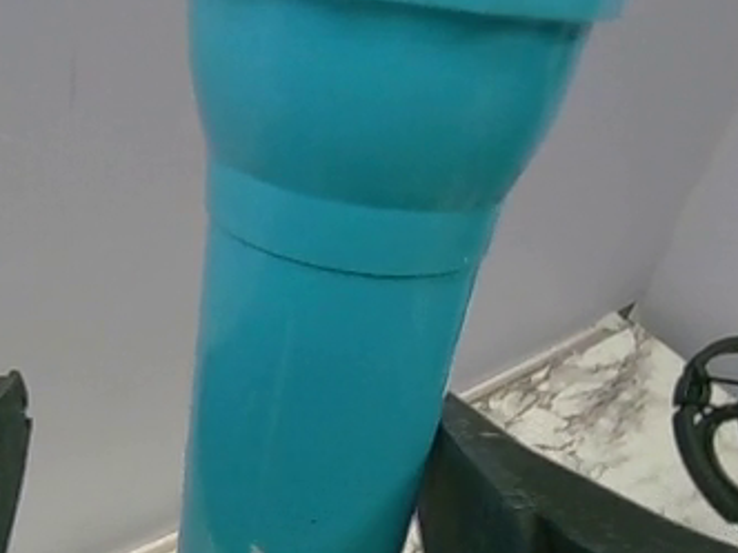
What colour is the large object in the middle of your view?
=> It is teal blue.
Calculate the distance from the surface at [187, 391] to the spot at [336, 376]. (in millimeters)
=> 400 mm.
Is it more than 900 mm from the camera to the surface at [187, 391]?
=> No.
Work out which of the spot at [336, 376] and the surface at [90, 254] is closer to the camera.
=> The spot at [336, 376].
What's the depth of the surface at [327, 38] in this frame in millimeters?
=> 85 mm.
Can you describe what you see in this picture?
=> A large, smooth teal tube that flares out at the top fills the middle of the view, with dark parts near the bottom and right, plain grey walls behind it and a white marble-patterned surface on the right.
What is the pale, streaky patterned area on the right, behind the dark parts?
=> A marble-patterned surface
